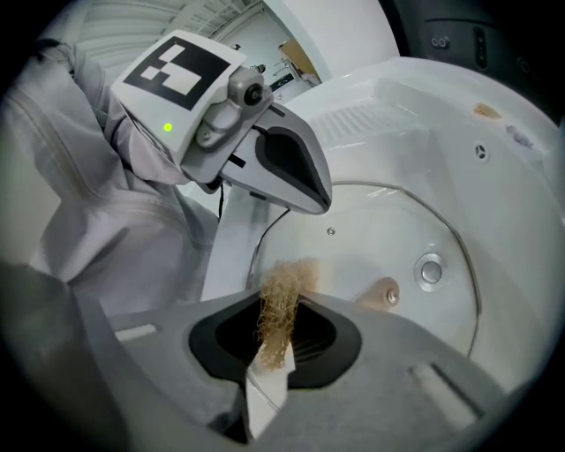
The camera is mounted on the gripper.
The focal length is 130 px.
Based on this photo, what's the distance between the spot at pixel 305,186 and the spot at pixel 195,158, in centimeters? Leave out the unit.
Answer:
10.5
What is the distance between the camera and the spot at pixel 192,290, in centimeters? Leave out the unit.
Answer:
20.9
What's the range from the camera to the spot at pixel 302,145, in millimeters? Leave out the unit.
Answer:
123
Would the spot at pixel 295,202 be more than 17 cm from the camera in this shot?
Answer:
No
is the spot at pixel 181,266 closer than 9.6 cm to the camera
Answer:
No
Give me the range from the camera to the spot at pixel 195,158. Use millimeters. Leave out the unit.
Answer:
100
